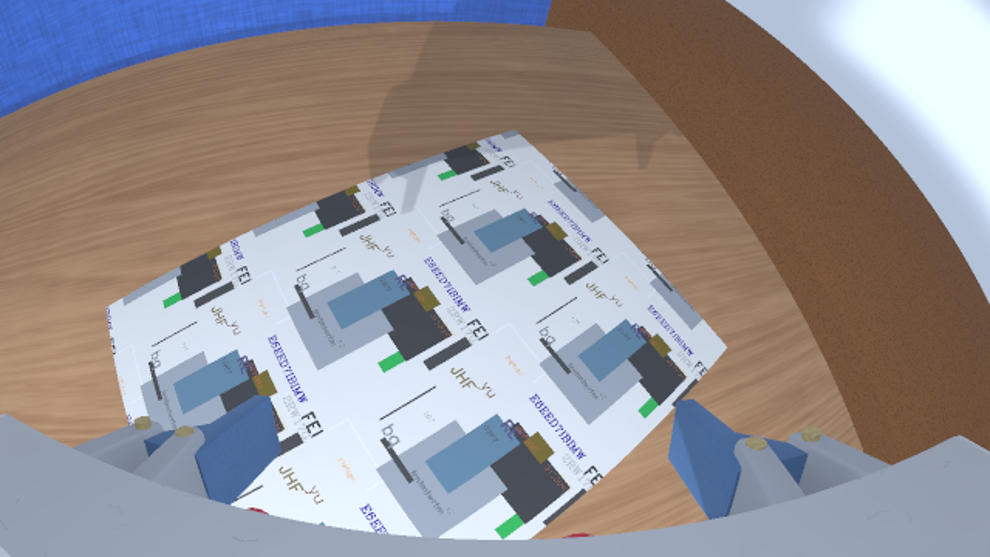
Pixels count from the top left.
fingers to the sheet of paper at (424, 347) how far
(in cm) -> 9.8 cm
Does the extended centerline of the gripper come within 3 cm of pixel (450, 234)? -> No
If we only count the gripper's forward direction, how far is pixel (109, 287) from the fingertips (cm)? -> 7.2 cm
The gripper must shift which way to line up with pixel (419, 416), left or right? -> Left
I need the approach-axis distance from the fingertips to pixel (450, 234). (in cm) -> 14.1 cm
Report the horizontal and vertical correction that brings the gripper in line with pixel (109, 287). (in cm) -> Left: 21.9 cm and up: 2.5 cm
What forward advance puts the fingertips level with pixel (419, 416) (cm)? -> 7.2 cm
